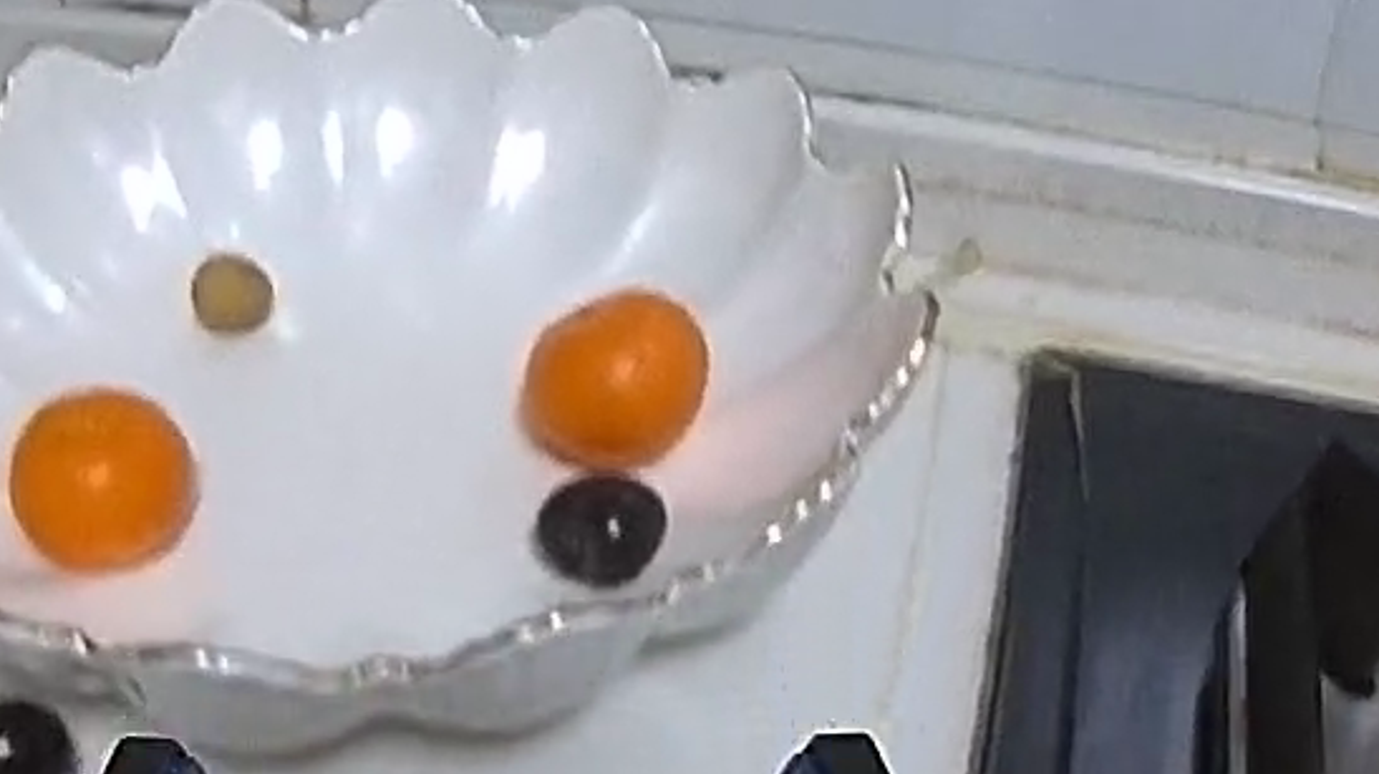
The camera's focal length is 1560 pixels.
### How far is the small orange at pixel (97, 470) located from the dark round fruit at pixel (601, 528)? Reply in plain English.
The distance separating the small orange at pixel (97, 470) and the dark round fruit at pixel (601, 528) is roughly 4.6 in.

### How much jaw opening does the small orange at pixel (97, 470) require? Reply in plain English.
Side to side, the width of the small orange at pixel (97, 470) is about 1.8 in.

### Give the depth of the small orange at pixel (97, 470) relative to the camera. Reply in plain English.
In this image, the depth of the small orange at pixel (97, 470) is roughly 13.9 in.

